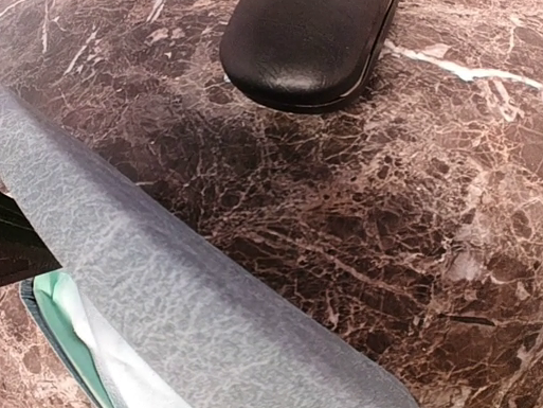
<question>Between pixel (x=484, y=347) and pixel (x=149, y=43), which is nearer the lens?</question>
<answer>pixel (x=484, y=347)</answer>
<question>Which is closer to the camera if you compare pixel (x=359, y=183) and pixel (x=404, y=377)?</question>
<answer>pixel (x=404, y=377)</answer>
<question>Tell me the distance from the viewpoint to pixel (x=366, y=331). (in mm)</question>
<answer>120 mm</answer>
<question>Tell me the distance from the camera to pixel (x=529, y=116). (in mm)</question>
<answer>124 mm</answer>
<question>Please tell me the depth of pixel (x=237, y=28) as seen from the camera. (in mm)</question>
<answer>137 mm</answer>
